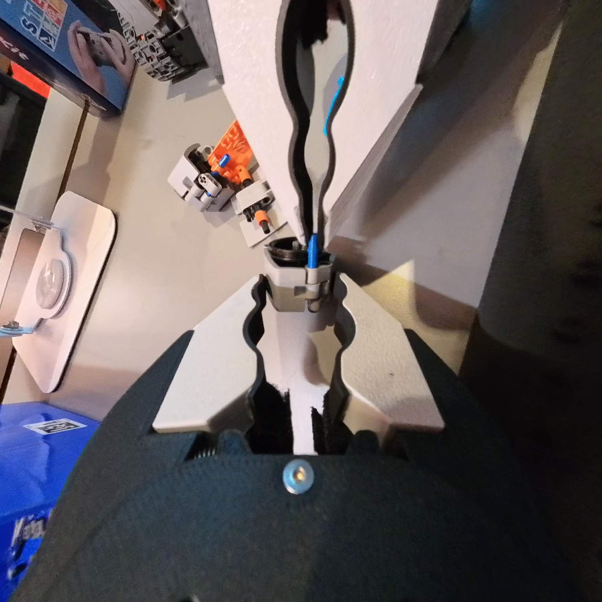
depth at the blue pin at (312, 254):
11.8 centimetres
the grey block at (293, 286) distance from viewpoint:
12.3 centimetres
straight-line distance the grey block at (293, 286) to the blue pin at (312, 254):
1.8 centimetres
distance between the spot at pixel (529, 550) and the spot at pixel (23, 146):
164.3 centimetres
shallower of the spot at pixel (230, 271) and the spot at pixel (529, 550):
the spot at pixel (529, 550)
